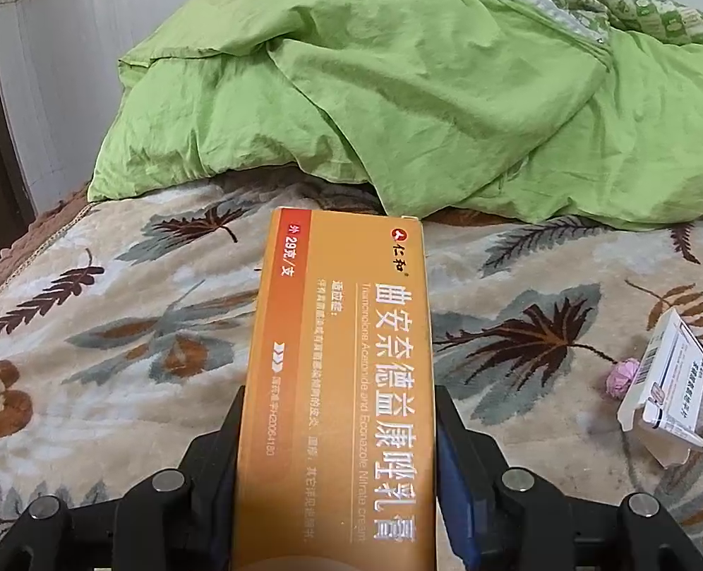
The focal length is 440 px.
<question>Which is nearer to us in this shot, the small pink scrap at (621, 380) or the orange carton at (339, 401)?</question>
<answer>the orange carton</answer>
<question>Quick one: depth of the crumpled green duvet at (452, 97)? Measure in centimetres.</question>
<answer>37.7 cm</answer>
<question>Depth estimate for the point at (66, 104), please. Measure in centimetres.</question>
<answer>75.8 cm</answer>
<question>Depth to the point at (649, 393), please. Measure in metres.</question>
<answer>0.194 m</answer>
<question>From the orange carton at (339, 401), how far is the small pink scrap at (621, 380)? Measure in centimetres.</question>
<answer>21.4 cm</answer>
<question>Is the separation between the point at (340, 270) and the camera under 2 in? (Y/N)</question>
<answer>N</answer>
